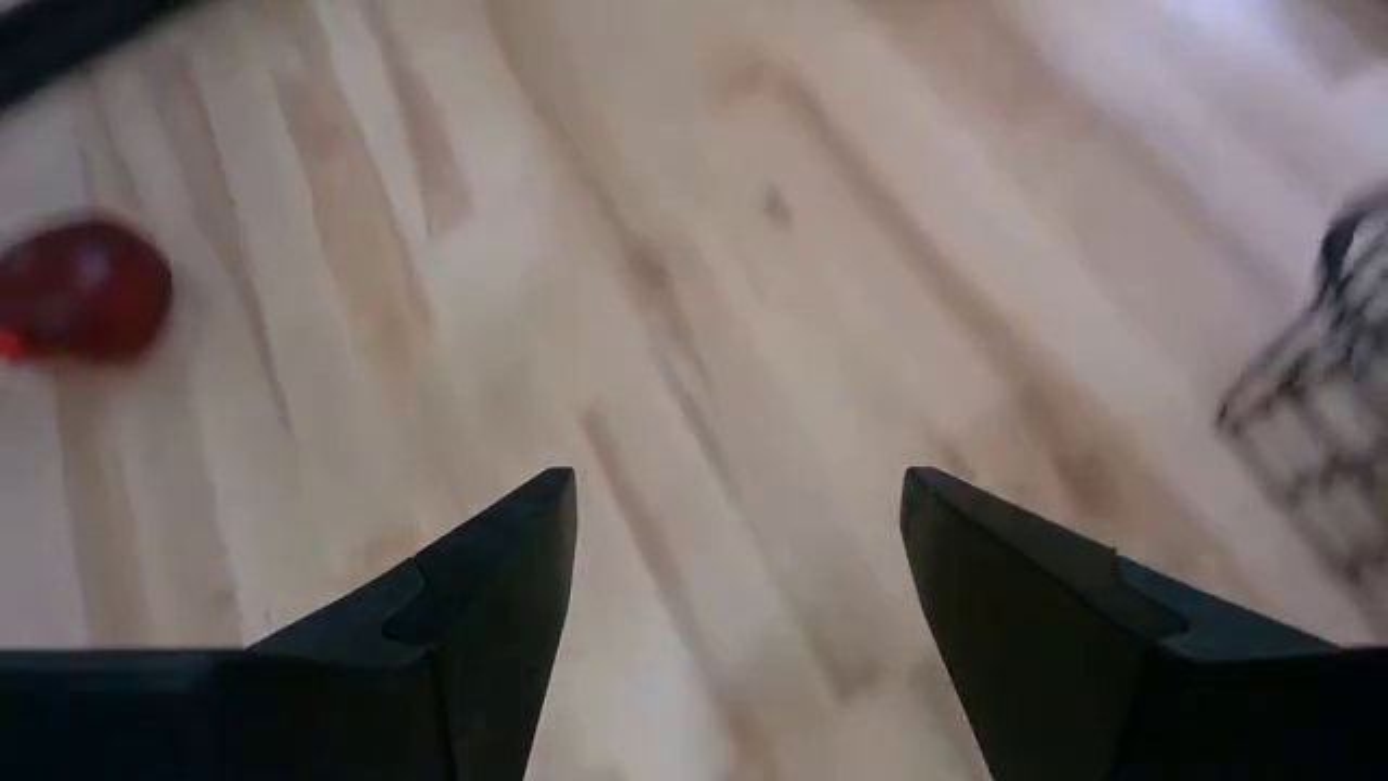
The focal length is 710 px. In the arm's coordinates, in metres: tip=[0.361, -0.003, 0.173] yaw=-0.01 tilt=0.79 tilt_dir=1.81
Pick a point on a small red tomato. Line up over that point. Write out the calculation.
Small red tomato: pixel (83, 272)
Where the gripper would land: (830, 609)
Gap right in the picture ≈ -0.345 m
Gap up in the picture ≈ 0.157 m
Picture right, in the arm's axes = (cos(yaw), sin(yaw)) = (cos(-0.01), sin(-0.01)) = (1.000, -0.010)
Picture up, in the arm's axes = (-sin(yaw), cos(yaw)) = (0.010, 1.000)
Move = gap right * picture right + gap up * picture up = -0.345 * (1.000, -0.010) + 0.157 * (0.010, 1.000) = (-0.343, 0.160) m
New position = tip + move = (0.361, -0.003) + (-0.343, 0.160) = (0.018, 0.157) m
Length of the move = sqrt((-0.343)^2 + 0.160^2) = 0.378 m
Lined up to begin with (within 0.02 m)? 0.378 >= 0.02, so no
